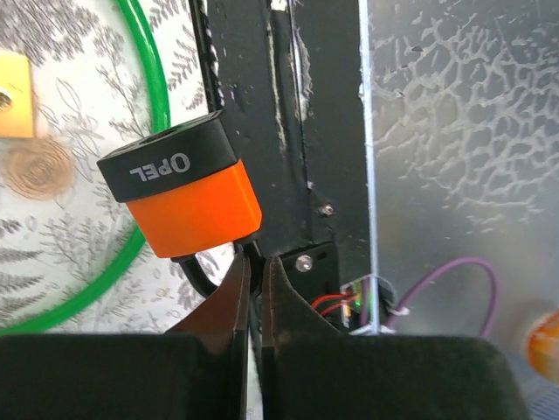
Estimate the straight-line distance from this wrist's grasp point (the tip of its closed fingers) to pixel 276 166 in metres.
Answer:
0.157

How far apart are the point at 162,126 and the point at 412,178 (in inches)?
9.21

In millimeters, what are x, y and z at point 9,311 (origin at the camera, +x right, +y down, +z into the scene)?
(-180, 67, 239)

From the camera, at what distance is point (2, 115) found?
0.197 m

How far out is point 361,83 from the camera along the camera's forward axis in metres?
0.305

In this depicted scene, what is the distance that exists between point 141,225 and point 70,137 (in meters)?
0.139

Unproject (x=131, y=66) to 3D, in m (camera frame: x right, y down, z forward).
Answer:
(-0.093, -0.090, 0.232)

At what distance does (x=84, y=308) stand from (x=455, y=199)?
0.355 metres

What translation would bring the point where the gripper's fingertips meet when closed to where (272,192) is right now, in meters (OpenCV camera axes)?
(0.002, -0.035, 0.151)

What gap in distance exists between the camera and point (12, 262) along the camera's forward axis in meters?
0.233

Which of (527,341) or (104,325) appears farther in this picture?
(527,341)

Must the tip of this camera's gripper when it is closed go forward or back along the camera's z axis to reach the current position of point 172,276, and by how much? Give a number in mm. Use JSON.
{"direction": "forward", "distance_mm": 134}

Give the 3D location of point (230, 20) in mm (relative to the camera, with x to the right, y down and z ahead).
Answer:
(-33, -127, 251)

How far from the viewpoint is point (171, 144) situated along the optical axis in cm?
11.1

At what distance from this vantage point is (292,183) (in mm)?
306

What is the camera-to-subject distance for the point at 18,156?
219 millimetres

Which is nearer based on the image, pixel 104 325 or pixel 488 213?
pixel 104 325

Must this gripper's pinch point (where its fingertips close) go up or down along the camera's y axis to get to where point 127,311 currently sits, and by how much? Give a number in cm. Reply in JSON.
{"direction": "down", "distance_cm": 5.6}

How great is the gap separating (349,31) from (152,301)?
0.836ft

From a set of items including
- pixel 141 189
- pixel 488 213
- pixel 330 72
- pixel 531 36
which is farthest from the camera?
pixel 488 213

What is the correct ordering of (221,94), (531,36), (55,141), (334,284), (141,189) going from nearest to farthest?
(141,189)
(55,141)
(221,94)
(334,284)
(531,36)

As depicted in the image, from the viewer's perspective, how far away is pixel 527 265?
49.0cm

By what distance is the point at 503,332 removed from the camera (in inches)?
20.18

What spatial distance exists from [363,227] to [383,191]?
38 millimetres

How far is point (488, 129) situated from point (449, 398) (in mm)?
417

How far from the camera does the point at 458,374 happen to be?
1.25 inches
